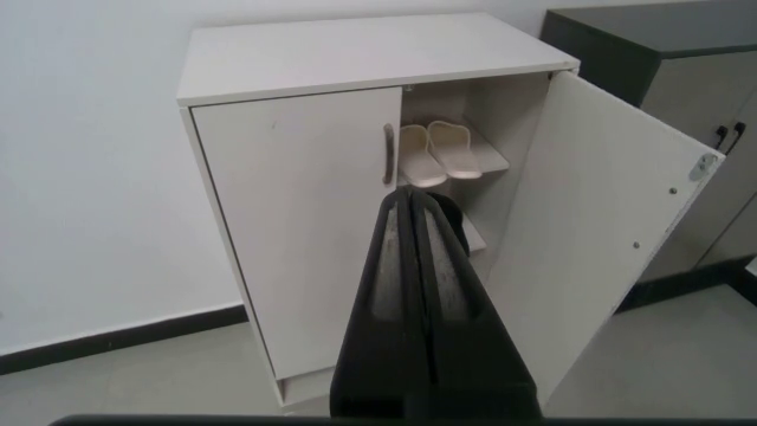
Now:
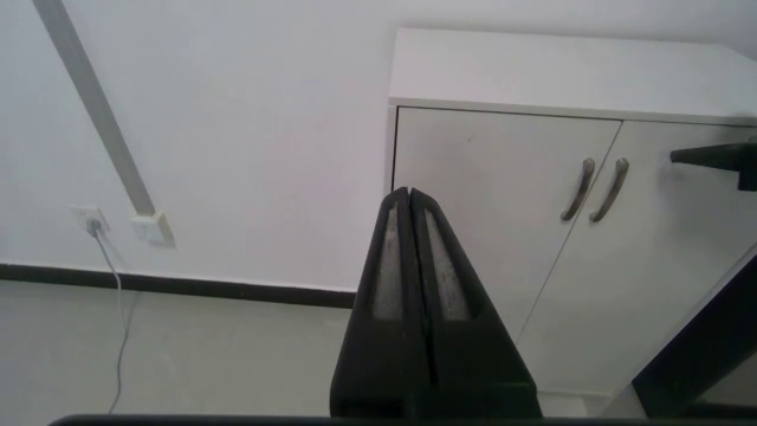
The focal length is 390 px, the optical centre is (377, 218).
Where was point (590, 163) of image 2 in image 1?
[389, 128]
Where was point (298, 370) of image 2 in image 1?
[193, 404]
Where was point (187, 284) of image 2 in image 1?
[34, 353]
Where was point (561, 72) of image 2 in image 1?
[345, 48]
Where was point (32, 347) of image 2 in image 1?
out of view
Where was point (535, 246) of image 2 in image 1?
[368, 219]
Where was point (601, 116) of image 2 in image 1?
[378, 85]
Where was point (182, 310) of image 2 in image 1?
[36, 384]
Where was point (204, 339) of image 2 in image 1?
[71, 407]
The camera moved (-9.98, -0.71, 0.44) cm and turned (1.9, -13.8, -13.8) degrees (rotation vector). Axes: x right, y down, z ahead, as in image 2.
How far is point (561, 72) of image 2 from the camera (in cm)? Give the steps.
In image 1: (345, 48)
Lens distortion: small
Without the rotation = (345, 48) rotated by (-1.9, 13.8, 13.8) degrees = (479, 68)
Disparity in x = 479 − 561 = -82 px
Pixels from centre = 479 − 377 = 102 px
Depth = (focal length × move right − pixels from centre × move ahead) ÷ disparity = (390 × (-9.98) − 102 × 0.44) ÷ (-82) = (-3892.2 − 44.88) ÷ (-82) = -3937.08 ÷ (-82) = 48.0 cm
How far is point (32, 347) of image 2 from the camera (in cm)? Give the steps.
In image 1: out of view, so can't triangulate
Depth ≈ 97.3 cm
